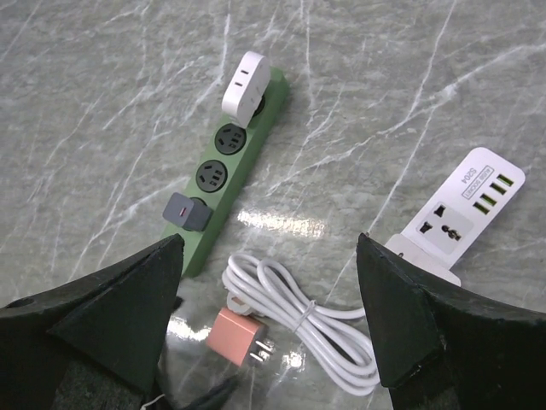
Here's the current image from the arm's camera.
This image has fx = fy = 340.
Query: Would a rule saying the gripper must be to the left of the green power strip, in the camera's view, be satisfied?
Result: no
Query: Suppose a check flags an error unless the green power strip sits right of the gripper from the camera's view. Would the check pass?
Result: no
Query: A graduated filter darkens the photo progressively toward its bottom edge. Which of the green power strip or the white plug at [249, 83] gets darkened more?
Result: the green power strip
